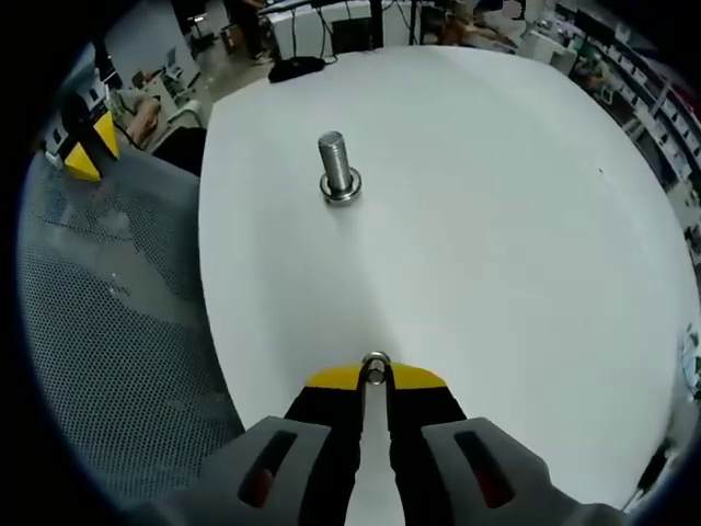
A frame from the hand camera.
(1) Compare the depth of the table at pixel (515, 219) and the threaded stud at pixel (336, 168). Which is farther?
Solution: My answer is the table.
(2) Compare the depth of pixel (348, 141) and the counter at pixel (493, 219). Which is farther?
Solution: My answer is pixel (348, 141).
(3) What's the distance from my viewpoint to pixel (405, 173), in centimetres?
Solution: Close to 21.8 centimetres.
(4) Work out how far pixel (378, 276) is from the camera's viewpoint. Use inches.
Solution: Its depth is about 7.2 inches.
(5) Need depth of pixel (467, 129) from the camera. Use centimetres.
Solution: Roughly 24.6 centimetres from the viewpoint.
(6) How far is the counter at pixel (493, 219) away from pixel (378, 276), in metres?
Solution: About 0.126 metres.
